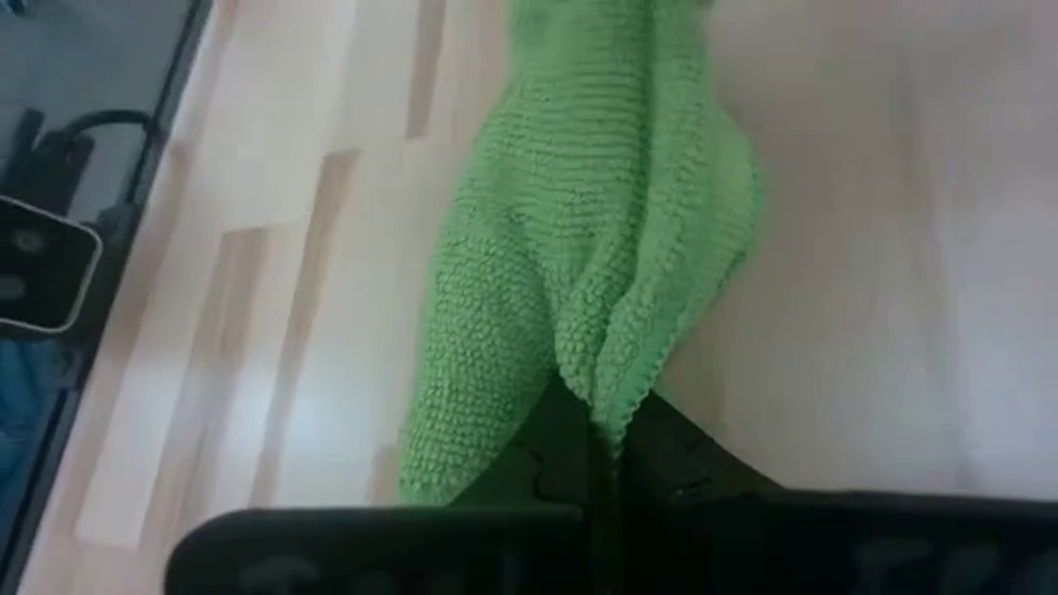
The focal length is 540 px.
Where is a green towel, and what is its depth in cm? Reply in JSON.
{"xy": [592, 242], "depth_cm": 9.9}
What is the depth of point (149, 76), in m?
0.25
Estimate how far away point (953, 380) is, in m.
0.10
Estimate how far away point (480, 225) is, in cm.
10.9
